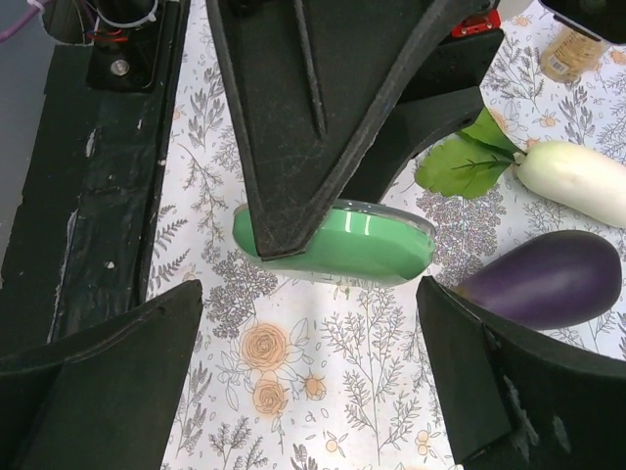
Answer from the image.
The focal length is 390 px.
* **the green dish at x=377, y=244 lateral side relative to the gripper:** right
